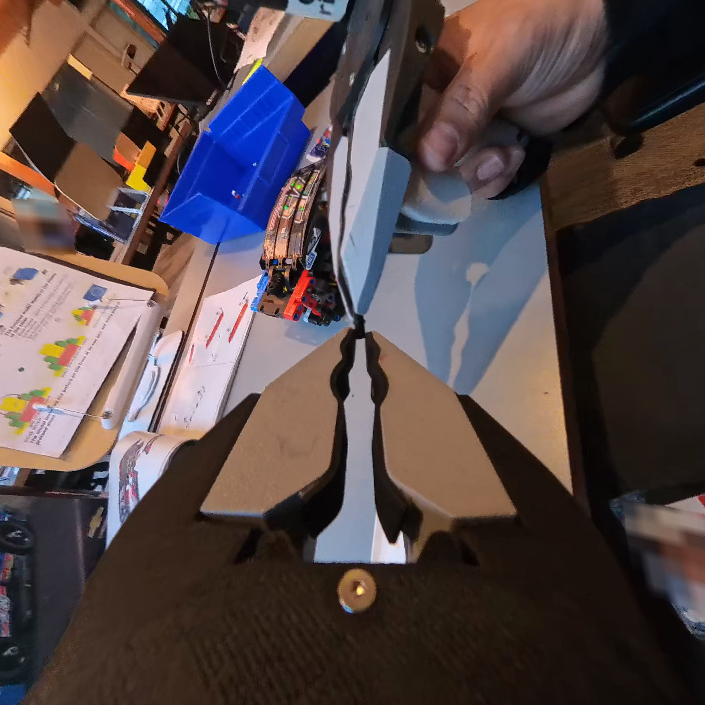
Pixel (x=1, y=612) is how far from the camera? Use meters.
approximately 0.423 meters
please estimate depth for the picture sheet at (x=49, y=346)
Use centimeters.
approximately 49.7 centimeters
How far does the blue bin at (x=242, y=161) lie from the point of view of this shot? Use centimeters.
approximately 72.0 centimeters
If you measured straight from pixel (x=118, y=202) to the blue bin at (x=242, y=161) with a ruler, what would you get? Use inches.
approximately 62.9 inches
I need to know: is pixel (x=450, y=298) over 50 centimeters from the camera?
no
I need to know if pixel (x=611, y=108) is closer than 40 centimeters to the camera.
yes
